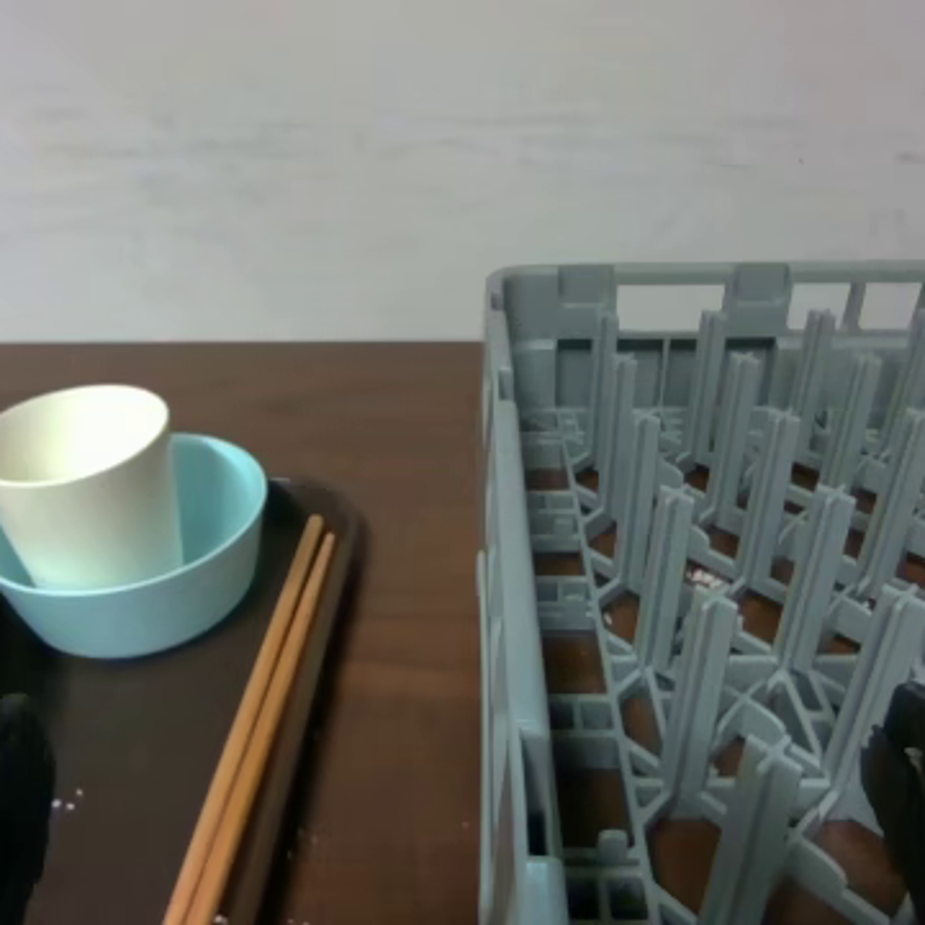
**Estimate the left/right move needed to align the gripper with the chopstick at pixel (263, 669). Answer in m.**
0.074 to the left

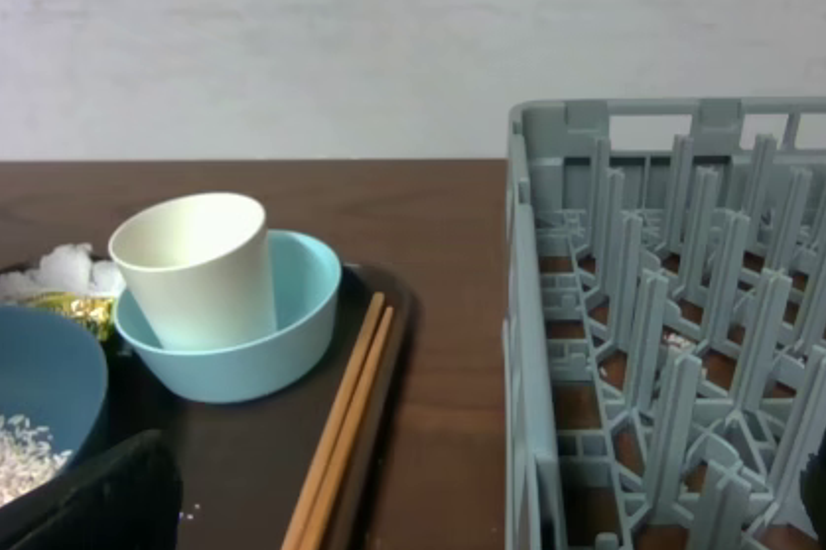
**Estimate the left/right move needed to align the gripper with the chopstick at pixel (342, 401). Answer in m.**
0.075 to the left

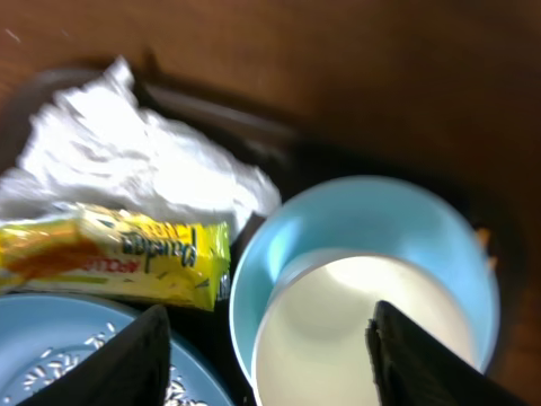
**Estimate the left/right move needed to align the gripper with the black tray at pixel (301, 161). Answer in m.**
0.021 to the right

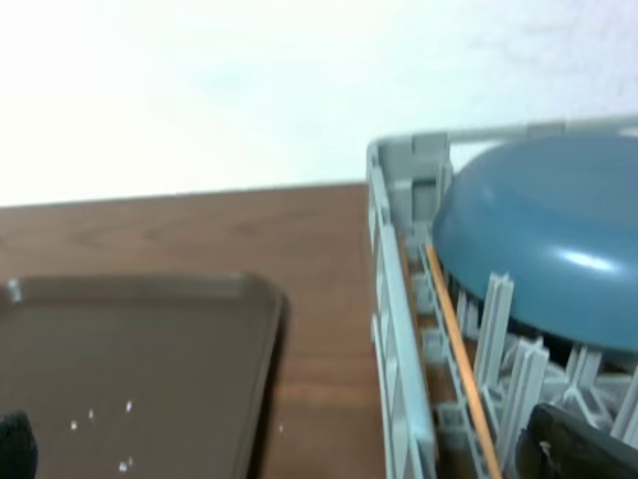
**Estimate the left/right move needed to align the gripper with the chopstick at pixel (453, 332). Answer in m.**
0.122 to the right

